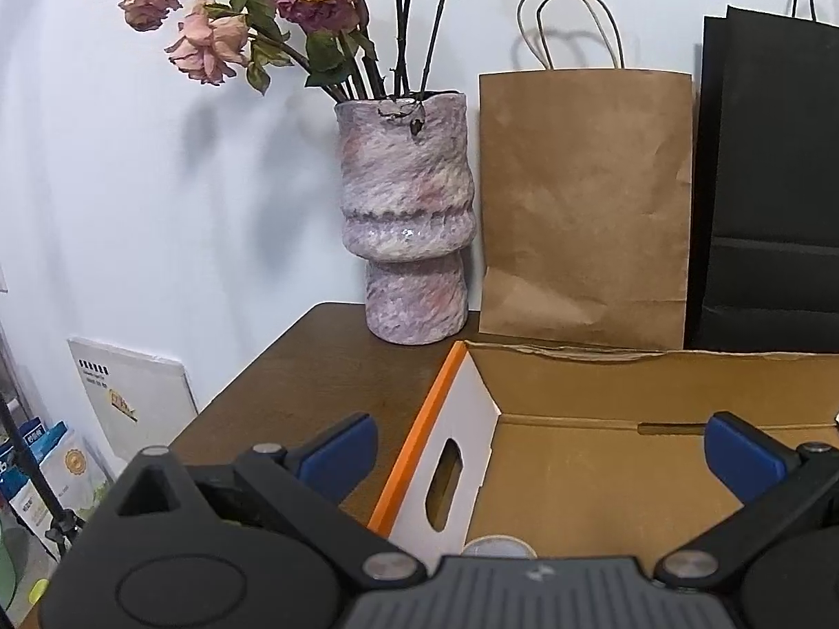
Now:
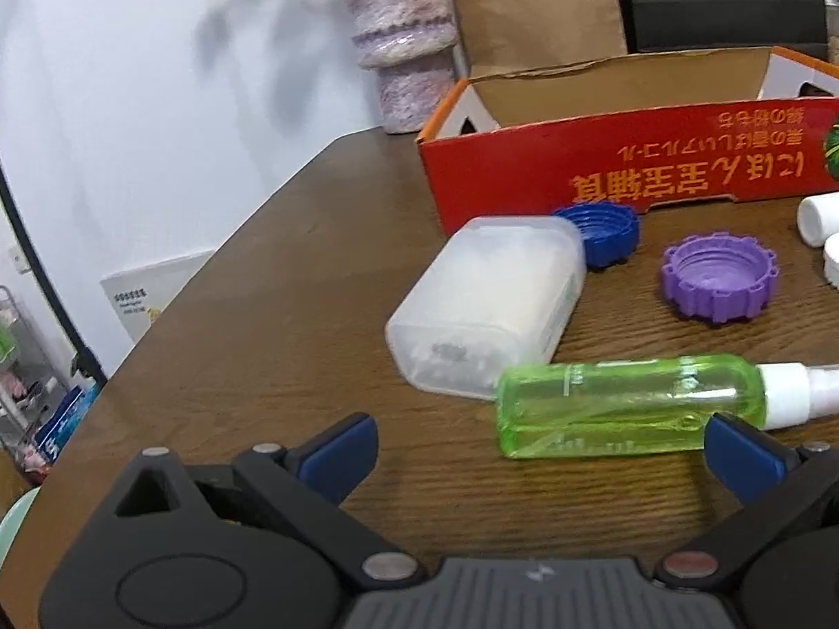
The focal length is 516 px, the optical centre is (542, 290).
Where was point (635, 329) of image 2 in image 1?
out of view
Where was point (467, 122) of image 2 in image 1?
[446, 452]
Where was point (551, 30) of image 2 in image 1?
[596, 252]
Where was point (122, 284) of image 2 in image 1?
[87, 353]
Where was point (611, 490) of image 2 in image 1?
out of view
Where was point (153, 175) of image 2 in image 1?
[124, 263]
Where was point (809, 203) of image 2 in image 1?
out of view
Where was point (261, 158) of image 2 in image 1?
[234, 292]
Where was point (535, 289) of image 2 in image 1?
out of view
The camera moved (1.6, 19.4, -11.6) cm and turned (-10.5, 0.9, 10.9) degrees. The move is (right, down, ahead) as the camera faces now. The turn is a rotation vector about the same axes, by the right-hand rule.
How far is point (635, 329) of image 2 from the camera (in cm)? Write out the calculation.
In image 1: out of view, so can't triangulate
Depth by eye ≈ 23.2 cm
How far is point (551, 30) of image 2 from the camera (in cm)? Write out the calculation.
In image 1: (596, 252)
Lens distortion: too large to triangulate
Depth by eye ≈ 58.7 cm
